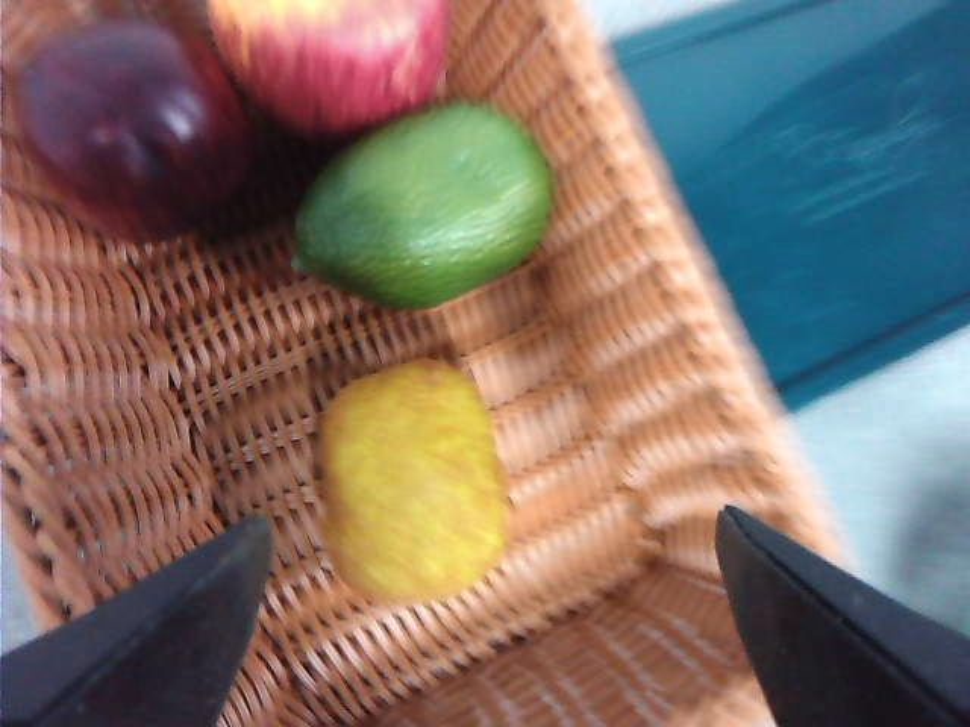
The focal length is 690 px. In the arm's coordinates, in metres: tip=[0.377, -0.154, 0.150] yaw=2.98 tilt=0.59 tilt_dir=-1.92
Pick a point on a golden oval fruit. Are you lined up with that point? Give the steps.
Golden oval fruit: pixel (414, 479)
Spot straight below the gripper: (469, 527)
Offset right in the image ≈ -0.015 m
Offset up in the image ≈ 0.014 m
Image right, in the arm's axes = (cos(yaw), sin(yaw)) = (cos(2.98), sin(2.98)) = (-0.987, 0.161)
Image up, in the arm's axes = (-sin(yaw), cos(yaw)) = (-0.161, -0.987)
Move = offset right × image right + offset up × image up = -0.015 × (-0.987, 0.161) + 0.014 × (-0.161, -0.987) = (0.013, -0.016) m
Target = tip + move = (0.377, -0.154) + (0.013, -0.016) = (0.390, -0.170) m
Distance to move = √(0.013² + (-0.016)²) = 0.021 m
Lined up (within 0.02 m)? 0.021 ≥ 0.02, so no
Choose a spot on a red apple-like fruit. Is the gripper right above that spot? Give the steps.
Red apple-like fruit: pixel (328, 53)
Spot straight below the gripper: (469, 527)
Offset right in the image ≈ -0.042 m
Offset up in the image ≈ 0.127 m
Image right, in the arm's axes = (cos(yaw), sin(yaw)) = (cos(2.98), sin(2.98)) = (-0.987, 0.161)
Image up, in the arm's axes = (-sin(yaw), cos(yaw)) = (-0.161, -0.987)
Move = offset right × image right + offset up × image up = -0.042 × (-0.987, 0.161) + 0.127 × (-0.161, -0.987) = (0.021, -0.132) m
Target = tip + move = (0.377, -0.154) + (0.021, -0.132) = (0.398, -0.286) m
Distance to move = √(0.021² + (-0.132)²) = 0.134 m
Lined up (within 0.02 m)? 0.134 ≥ 0.02, so no
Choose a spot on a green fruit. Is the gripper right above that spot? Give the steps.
Green fruit: pixel (426, 205)
Spot straight below the gripper: (469, 527)
Offset right in the image ≈ -0.014 m
Offset up in the image ≈ 0.091 m
Image right, in the arm's axes = (cos(yaw), sin(yaw)) = (cos(2.98), sin(2.98)) = (-0.987, 0.161)
Image up, in the arm's axes = (-sin(yaw), cos(yaw)) = (-0.161, -0.987)
Move = offset right × image right + offset up × image up = -0.014 × (-0.987, 0.161) + 0.091 × (-0.161, -0.987) = (-0.001, -0.092) m
Target = tip + move = (0.377, -0.154) + (-0.001, -0.092) = (0.376, -0.246) m
Distance to move = √((-0.001)² + (-0.092)²) = 0.092 m
Lined up (within 0.02 m)? 0.092 ≥ 0.02, so no
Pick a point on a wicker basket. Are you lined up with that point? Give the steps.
Wicker basket: pixel (608, 380)
Spot straight below the gripper: (469, 527)
Offset right in the image ≈ 0.051 m
Offset up in the image ≈ 0.049 m
Image right, in the arm's axes = (cos(yaw), sin(yaw)) = (cos(2.98), sin(2.98)) = (-0.987, 0.161)
Image up, in the arm's axes = (-sin(yaw), cos(yaw)) = (-0.161, -0.987)
Move = offset right × image right + offset up × image up = 0.051 × (-0.987, 0.161) + 0.049 × (-0.161, -0.987) = (-0.058, -0.040) m
Target = tip + move = (0.377, -0.154) + (-0.058, -0.040) = (0.319, -0.194) m
Distance to move = √((-0.058)² + (-0.040)²) = 0.070 m
Lined up (within 0.02 m)? 0.070 ≥ 0.02, so no
